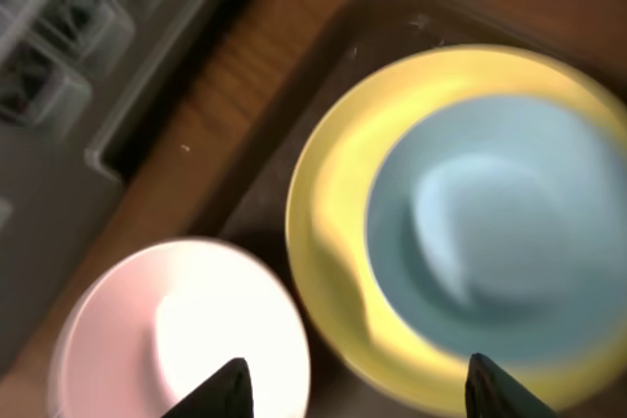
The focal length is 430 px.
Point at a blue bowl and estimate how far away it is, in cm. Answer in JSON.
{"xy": [515, 230], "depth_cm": 23.2}
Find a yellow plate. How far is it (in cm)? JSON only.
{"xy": [447, 74], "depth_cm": 24.4}
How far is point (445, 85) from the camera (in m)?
0.246
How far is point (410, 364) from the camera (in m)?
0.222
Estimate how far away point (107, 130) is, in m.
0.241
